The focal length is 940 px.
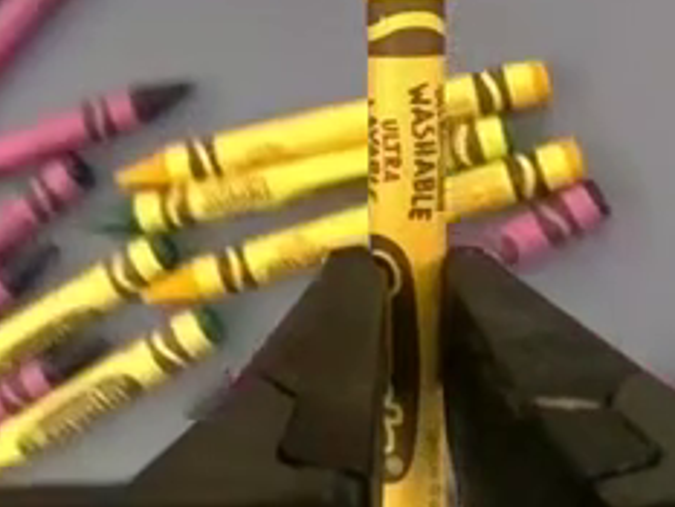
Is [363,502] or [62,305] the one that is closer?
[363,502]

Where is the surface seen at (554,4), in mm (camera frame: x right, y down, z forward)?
(44, -51, 189)

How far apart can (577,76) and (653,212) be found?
0.100ft

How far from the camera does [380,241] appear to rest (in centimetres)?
10.4

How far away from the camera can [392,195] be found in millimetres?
102

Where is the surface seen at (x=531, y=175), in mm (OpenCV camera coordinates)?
(37, -15, 181)

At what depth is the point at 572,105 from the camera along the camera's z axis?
0.19 m

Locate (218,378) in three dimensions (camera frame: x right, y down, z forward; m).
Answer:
(-0.024, 0.025, 0.196)

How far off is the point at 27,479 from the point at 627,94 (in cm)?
14.6

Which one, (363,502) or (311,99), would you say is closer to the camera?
(363,502)

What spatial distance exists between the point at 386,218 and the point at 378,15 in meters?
0.02

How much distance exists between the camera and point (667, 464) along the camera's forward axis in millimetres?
64

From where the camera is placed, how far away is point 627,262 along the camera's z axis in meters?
0.18

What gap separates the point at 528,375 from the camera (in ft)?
0.26

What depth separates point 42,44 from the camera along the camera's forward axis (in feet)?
0.70

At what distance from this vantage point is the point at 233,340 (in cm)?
19.6

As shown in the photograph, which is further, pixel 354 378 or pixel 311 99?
pixel 311 99

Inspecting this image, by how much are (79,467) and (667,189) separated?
0.13m

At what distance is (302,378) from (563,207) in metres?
0.12

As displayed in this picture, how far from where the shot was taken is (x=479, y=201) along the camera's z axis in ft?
0.60

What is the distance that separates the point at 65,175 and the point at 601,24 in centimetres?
11.6
